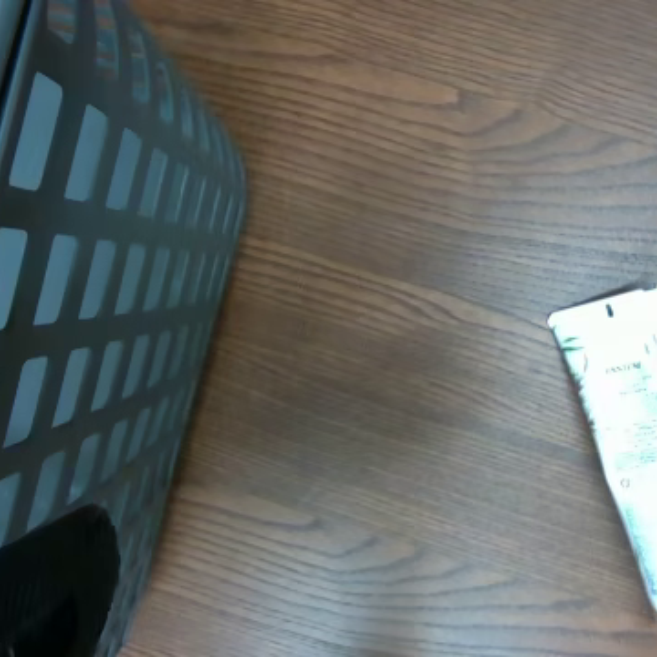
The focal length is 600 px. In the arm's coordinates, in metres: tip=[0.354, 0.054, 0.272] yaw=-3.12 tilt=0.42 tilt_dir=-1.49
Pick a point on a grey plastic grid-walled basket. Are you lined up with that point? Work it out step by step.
Grey plastic grid-walled basket: at (68, 331)
Going straight down, the gripper lands at: (428, 365)
Error right in the picture ≈ -0.108 m
Error up in the picture ≈ 0.029 m
Picture right, in the arm's axes = (cos(yaw), sin(yaw)) = (cos(-3.12), sin(-3.12)) = (-1.000, -0.022)
Picture up, in the arm's axes = (-sin(yaw), cos(yaw)) = (0.022, -1.000)
Move = error right × picture right + error up × picture up = -0.108 × (-1.000, -0.022) + 0.029 × (0.022, -1.000) = (0.109, -0.027) m
New position = tip + move = (0.354, 0.054) + (0.109, -0.027) = (0.463, 0.027) m
Length of the move = √(0.109² + (-0.027)²) = 0.112 m
Lined up (within 0.02 m)? 0.112 ≥ 0.02, so no
